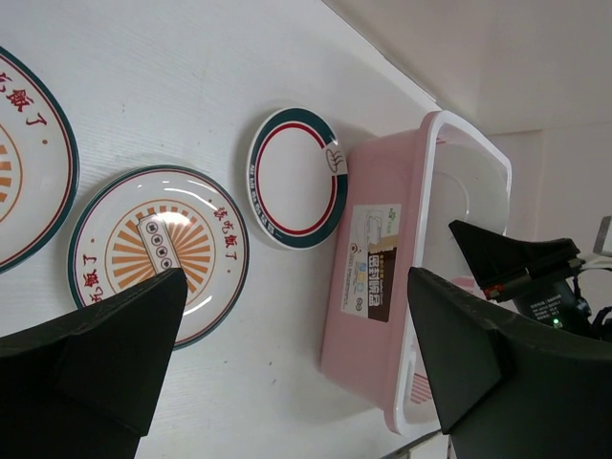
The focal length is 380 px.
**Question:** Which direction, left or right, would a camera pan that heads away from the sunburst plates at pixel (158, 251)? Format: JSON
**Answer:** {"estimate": "right"}

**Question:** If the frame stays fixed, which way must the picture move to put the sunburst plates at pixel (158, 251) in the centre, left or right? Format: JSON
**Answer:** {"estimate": "right"}

